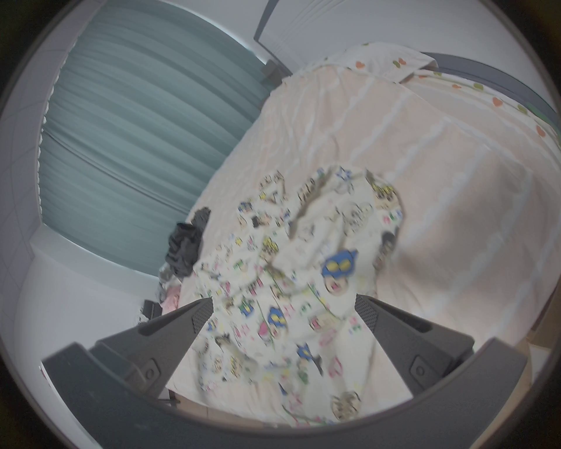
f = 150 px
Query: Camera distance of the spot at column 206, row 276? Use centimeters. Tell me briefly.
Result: The depth is 44.9 centimetres.
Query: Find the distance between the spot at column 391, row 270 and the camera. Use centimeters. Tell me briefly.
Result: Estimated at 14.2 centimetres.
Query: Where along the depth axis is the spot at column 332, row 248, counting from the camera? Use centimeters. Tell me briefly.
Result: The camera is 19.2 centimetres from the spot at column 332, row 248.
